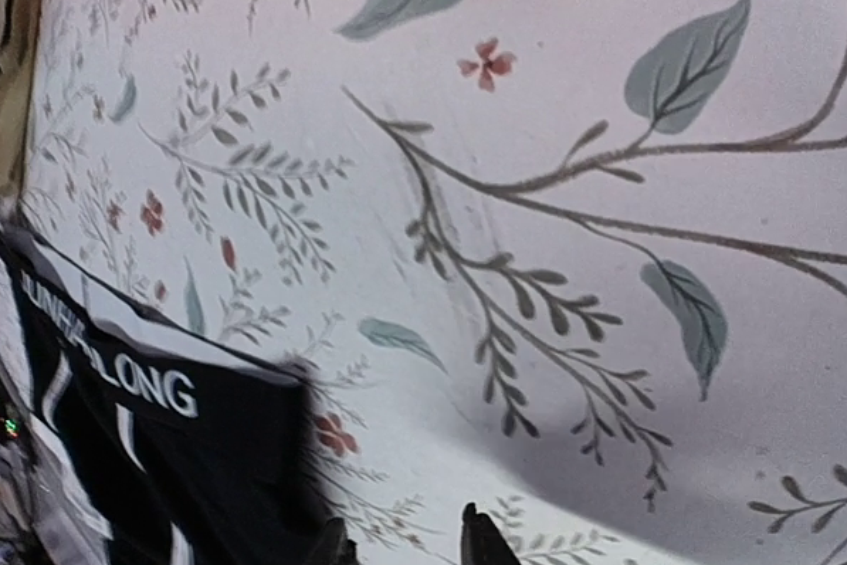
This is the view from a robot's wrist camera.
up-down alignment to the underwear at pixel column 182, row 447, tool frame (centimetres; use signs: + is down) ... 4.8
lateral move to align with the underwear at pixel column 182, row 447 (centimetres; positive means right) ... -9.1
